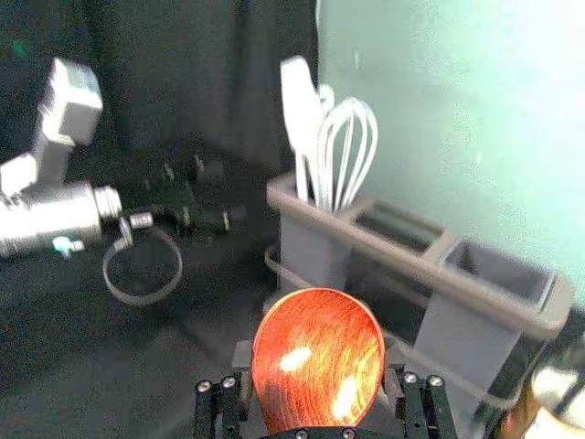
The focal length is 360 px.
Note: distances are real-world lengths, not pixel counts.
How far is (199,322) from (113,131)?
20.92 inches

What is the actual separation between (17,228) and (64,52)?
1.462 feet

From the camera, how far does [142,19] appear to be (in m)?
0.674

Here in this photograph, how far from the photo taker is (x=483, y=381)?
0.849 ft

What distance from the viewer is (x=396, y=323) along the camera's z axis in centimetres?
41.2

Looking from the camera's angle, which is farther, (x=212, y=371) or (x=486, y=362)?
(x=212, y=371)

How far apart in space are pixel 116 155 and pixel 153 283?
432 millimetres

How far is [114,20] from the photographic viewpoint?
65.1cm

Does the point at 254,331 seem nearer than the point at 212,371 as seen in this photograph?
No

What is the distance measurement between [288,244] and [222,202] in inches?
12.27

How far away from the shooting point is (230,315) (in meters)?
0.410

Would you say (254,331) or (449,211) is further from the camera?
(449,211)

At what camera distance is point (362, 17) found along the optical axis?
778 millimetres

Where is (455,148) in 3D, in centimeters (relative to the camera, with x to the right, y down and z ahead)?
(34.5, -15.1, 75.4)

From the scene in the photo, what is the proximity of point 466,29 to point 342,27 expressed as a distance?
27.8 centimetres

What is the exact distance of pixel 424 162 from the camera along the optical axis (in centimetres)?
81.4

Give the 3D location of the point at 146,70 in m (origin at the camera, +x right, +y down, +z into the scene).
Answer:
(-0.295, -0.304, 0.726)

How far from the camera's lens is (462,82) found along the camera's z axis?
2.287 ft

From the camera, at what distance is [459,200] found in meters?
0.794

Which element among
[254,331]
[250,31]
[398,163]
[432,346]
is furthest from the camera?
[398,163]

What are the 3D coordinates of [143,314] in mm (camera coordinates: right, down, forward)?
(-167, 106, 405)

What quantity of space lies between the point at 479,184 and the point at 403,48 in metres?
0.324

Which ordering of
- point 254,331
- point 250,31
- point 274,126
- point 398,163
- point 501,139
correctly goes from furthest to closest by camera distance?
point 274,126, point 398,163, point 250,31, point 501,139, point 254,331
